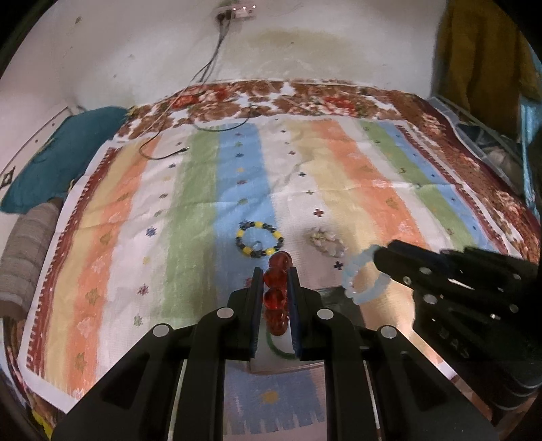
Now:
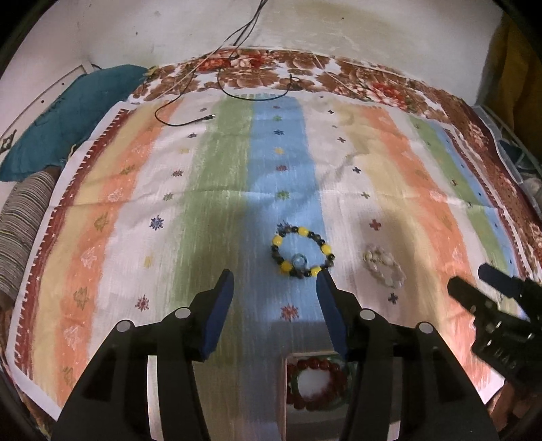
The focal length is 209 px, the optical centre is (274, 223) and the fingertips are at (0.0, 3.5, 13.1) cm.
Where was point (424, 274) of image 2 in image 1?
[368, 245]
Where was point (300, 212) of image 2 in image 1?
[256, 211]
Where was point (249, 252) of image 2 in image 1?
[219, 244]
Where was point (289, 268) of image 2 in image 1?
[249, 251]
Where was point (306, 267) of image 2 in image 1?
[262, 249]
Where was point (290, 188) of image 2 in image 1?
[249, 196]
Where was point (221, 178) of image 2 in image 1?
[196, 196]
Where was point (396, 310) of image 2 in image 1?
[342, 274]
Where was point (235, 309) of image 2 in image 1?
[211, 285]
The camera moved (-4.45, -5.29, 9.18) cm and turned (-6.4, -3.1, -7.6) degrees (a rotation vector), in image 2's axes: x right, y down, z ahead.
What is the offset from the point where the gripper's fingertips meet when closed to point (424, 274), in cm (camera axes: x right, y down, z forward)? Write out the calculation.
Match in image 1: (368, 245)
Lens distortion: too large to triangulate
Estimated depth ~ 25.3 cm
Right of the camera ~ 23.2 cm
Down from the camera ~ 7.7 cm
Offset = (right, down, depth) - fingertips = (23.2, 7.7, 25.3) - (0.0, 3.5, 13.1) = (23.2, 4.2, 12.2) cm
Between the fingers? no
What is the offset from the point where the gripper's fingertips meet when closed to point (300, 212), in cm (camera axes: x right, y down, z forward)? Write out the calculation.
Match in image 1: (256, 211)
Lens distortion: small
With the camera's turn undone = (256, 211) rotated by (6.4, 3.1, 7.6) degrees = (270, 186)
Parallax in x = 270 - 300 = -30 px
Pixels from centre = 270 - 274 = -4 px
Depth = (focal length * move right - pixels from centre * move ahead) / parallax = (209 * (-4.45) - (-4) * 9.18) / (-30) = (-930.05 - (-36.72)) / (-30) = -893.33 / (-30) = 29.8 cm
Right of the camera = (x - centre x) * depth / focal length = (300 - 274) * 29.8 / 209 = 3.7 cm
Down from the camera = (y - centre y) * depth / focal length = (212 - 223) * 29.8 / 209 = -1.6 cm
Offset = (right, down, depth) - fingertips = (3.7, -1.6, 29.8) - (0.0, 3.5, 13.1) = (3.7, -5.1, 16.7) cm
Between the fingers? no
